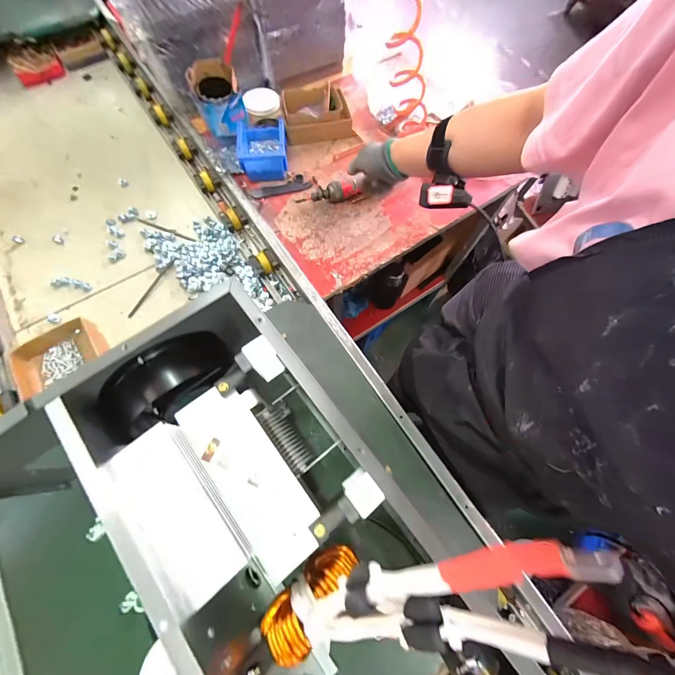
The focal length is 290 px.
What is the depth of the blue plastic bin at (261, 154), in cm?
70.2
